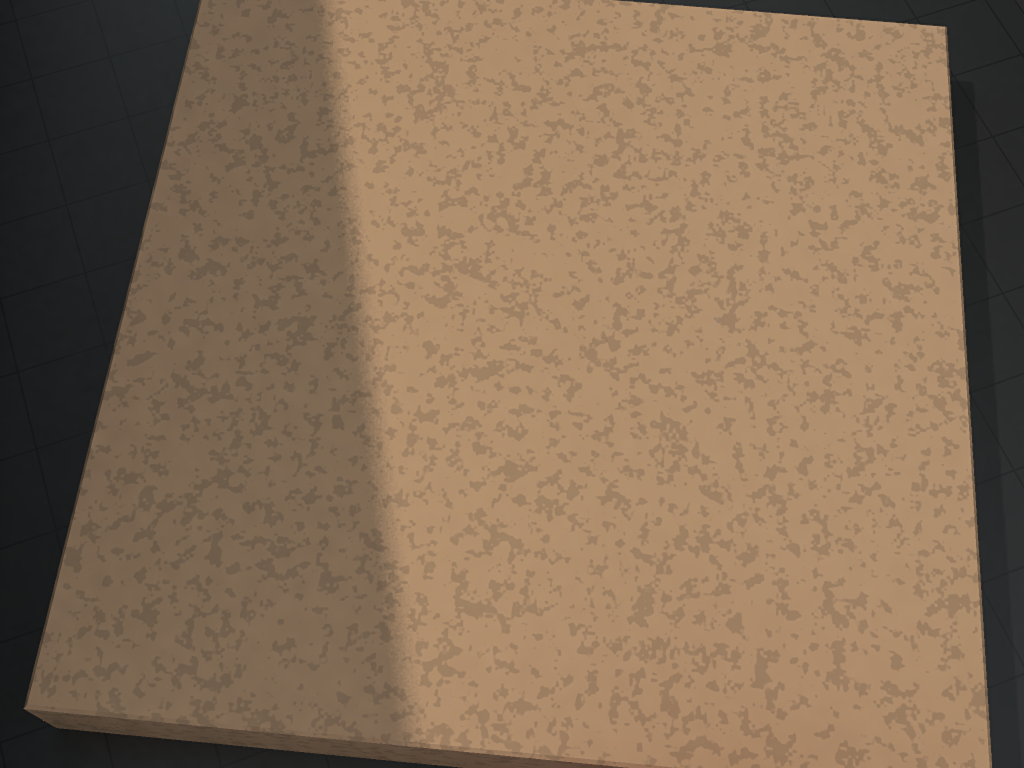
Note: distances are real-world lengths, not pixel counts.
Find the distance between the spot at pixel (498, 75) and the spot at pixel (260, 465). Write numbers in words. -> five inches
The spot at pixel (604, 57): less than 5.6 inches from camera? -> no
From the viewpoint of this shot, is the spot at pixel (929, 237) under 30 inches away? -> yes
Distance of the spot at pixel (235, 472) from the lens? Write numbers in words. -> eleven inches
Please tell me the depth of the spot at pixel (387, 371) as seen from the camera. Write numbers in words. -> twelve inches
